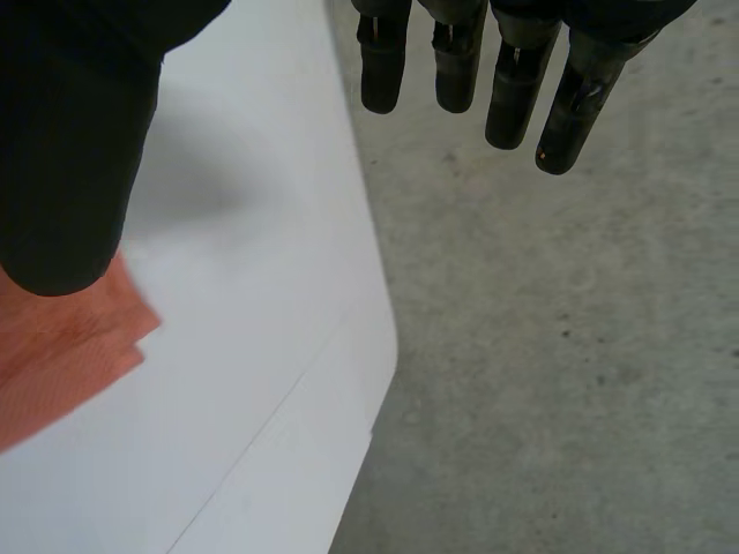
Comparing the spot at pixel (176, 359) with the spot at pixel (613, 425), the nearer to the camera is the spot at pixel (176, 359).
Checking the spot at pixel (291, 202) against the spot at pixel (515, 278), the one with less depth is the spot at pixel (291, 202).
The nearer to the camera, of the spot at pixel (274, 144) and the spot at pixel (652, 296), is the spot at pixel (274, 144).
The spot at pixel (644, 124) is at a depth of 45.9 cm.
The direct distance between the spot at pixel (613, 425) and the spot at pixel (291, 202) works out to 49.7 cm.
